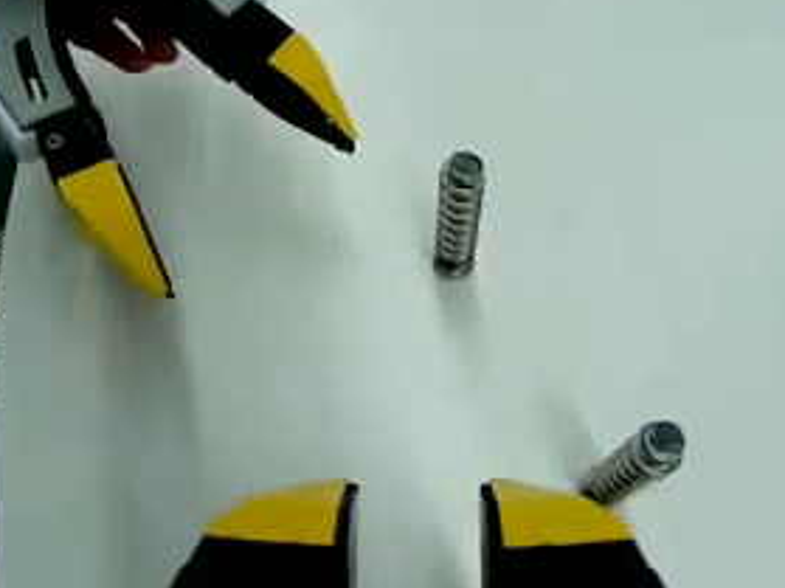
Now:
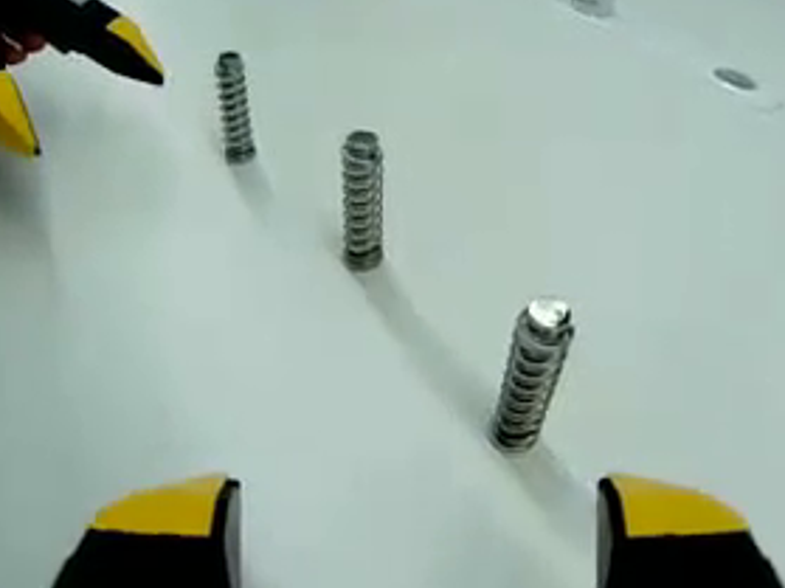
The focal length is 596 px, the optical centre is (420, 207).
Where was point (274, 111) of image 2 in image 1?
[493, 174]
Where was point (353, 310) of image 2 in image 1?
hidden
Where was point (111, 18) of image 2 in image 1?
[277, 38]
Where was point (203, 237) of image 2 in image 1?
[397, 422]
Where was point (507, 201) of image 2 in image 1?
[767, 406]
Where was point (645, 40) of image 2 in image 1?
out of view
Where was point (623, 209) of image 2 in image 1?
out of view
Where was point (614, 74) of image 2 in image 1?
out of view
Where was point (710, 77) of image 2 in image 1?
out of view
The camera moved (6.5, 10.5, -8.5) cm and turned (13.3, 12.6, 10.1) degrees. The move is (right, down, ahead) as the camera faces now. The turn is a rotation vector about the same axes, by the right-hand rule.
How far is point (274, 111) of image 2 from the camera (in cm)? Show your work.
Match in image 1: (493, 174)
Lens distortion: small
With the camera's turn undone = (493, 174) rotated by (-13.3, -12.6, -10.1) degrees = (367, 312)
Parallax in y = 312 - 111 = 201 px
Pixels from centre = 312 - 207 = 105 px
Depth = (focal length * move down - pixels from centre * move ahead) / parallax = (596 * 10.5 - 105 * (-8.5)) / 201 = (6258 - (-892.5)) / 201 = 7150.5 / 201 = 35.6 cm
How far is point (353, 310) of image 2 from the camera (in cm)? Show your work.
Match in image 1: hidden, so can't triangulate
Depth: about 22.2 cm
